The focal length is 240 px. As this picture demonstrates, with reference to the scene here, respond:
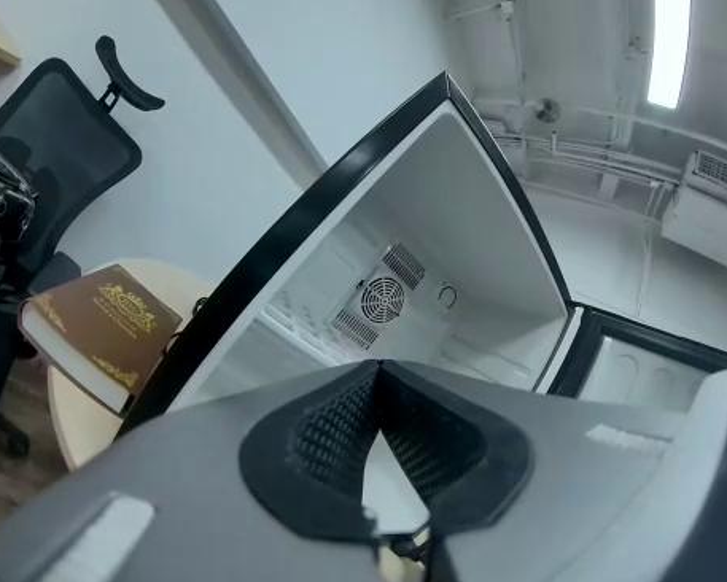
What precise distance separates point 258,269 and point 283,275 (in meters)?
0.016

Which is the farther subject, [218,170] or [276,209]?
[276,209]

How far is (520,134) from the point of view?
4.952 ft

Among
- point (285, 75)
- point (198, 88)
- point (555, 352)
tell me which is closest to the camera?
point (555, 352)

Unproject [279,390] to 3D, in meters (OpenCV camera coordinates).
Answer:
(-0.031, 0.037, 0.085)

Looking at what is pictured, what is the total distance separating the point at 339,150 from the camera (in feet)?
3.579

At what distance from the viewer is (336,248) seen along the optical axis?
1.195 ft

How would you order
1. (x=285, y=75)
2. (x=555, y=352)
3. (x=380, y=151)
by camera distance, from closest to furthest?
(x=380, y=151) → (x=555, y=352) → (x=285, y=75)

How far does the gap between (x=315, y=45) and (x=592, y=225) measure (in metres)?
2.350

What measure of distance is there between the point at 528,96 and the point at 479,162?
198.9cm

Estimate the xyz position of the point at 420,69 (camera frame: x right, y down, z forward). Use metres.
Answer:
(0.351, -1.379, 1.091)

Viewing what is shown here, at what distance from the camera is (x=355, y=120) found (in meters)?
1.051

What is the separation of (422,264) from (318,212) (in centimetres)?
31.5

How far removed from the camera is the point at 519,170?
1.861 meters

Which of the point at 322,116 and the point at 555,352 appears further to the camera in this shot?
the point at 322,116

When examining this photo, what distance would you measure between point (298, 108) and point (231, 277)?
1.099 metres

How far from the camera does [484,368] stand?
0.379 metres

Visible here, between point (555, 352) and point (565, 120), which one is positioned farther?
point (565, 120)

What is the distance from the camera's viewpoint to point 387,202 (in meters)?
0.374

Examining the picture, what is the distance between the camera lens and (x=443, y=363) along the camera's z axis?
17.67 inches

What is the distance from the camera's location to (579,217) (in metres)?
1.545

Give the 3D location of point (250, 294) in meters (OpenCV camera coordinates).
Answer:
(-0.071, 0.004, 0.145)

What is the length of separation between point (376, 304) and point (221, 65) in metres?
1.083
